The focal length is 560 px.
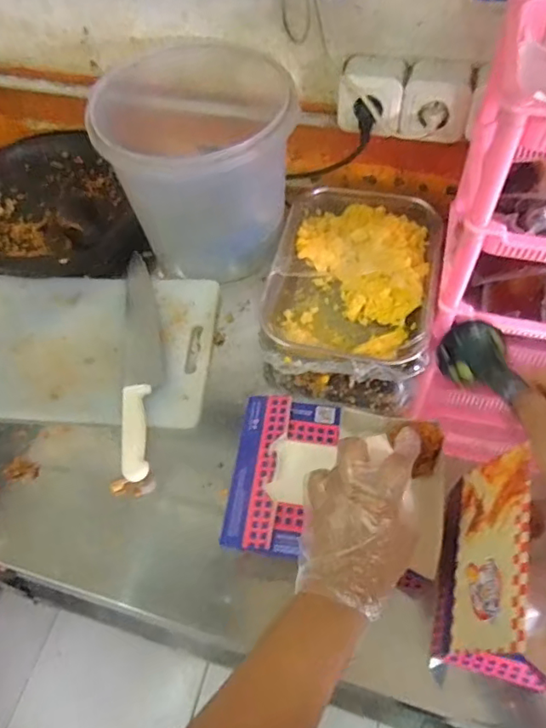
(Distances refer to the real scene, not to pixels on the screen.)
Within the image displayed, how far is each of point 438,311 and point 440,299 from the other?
0.049 ft

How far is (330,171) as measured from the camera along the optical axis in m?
0.856

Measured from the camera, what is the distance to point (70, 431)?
69.3cm

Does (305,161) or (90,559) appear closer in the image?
(90,559)

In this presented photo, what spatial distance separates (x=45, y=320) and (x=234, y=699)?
1.934ft

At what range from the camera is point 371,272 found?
0.774 metres

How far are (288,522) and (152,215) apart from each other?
0.425m

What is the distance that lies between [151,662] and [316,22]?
50.40 inches

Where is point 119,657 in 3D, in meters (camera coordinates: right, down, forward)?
(-0.347, 0.665, 1.262)

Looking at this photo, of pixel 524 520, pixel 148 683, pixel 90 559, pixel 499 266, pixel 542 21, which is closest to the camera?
pixel 524 520

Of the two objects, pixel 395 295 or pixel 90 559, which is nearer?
pixel 90 559

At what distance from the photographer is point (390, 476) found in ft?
1.574

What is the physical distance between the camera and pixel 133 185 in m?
0.683

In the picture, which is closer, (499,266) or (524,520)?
(524,520)

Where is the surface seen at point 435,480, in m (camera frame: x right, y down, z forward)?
(0.183, 0.132, 0.630)

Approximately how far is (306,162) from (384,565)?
620mm

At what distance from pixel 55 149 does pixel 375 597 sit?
84.8 centimetres

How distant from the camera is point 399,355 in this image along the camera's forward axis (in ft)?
2.370

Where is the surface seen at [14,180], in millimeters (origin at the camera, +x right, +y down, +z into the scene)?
(-409, -291, 884)

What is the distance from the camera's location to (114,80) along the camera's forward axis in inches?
29.49

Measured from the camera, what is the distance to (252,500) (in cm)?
57.4

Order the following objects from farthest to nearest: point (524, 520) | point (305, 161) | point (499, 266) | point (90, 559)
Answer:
point (305, 161) > point (499, 266) > point (90, 559) > point (524, 520)

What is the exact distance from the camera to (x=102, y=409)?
710 mm
